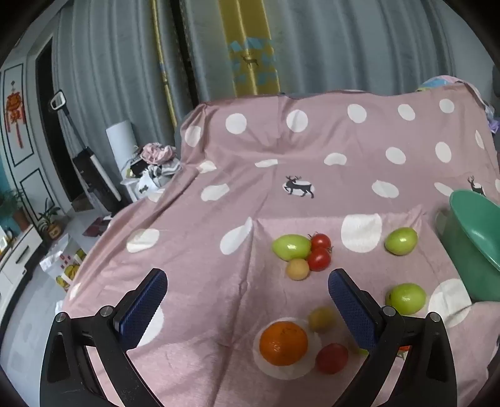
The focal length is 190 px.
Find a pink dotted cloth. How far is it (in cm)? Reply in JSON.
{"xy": [219, 175], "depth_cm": 49.8}
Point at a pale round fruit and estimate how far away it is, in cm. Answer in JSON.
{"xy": [298, 269], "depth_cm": 21.1}
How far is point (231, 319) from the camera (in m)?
0.163
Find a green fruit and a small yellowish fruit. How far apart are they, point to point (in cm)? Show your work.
Green fruit: at (291, 246), depth ~ 23.2 cm
Small yellowish fruit: at (322, 319), depth ~ 15.3 cm
Gap in the image plane ~ 6.1 cm
Depth gap = 23.2 - 15.3 = 7.9 cm
Distance = sqrt(gap in the image plane**2 + depth gap**2) = sqrt(6.1**2 + 7.9**2) = 10.0 cm
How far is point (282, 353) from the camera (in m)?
0.126
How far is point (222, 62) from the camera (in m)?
0.770
